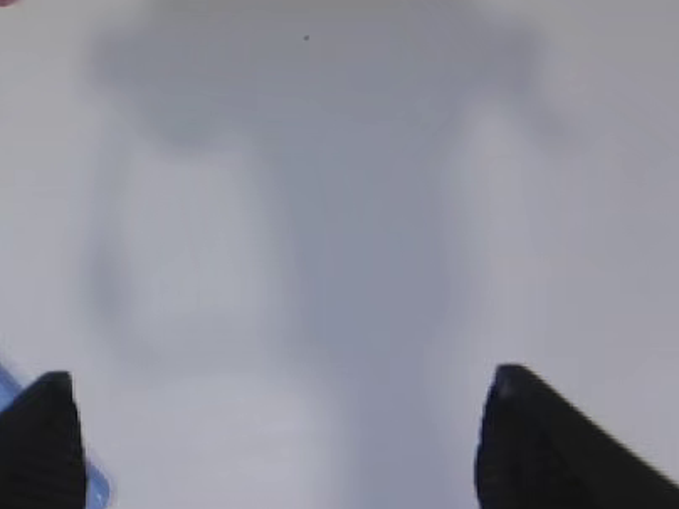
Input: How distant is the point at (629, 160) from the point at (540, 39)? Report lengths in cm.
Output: 5.7 cm
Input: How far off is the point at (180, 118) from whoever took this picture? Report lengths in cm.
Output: 31.1 cm
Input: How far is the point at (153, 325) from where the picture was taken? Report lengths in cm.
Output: 31.4 cm
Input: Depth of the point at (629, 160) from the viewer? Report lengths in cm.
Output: 31.9 cm
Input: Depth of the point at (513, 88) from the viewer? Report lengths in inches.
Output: 12.4 in
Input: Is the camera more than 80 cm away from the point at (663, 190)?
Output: No
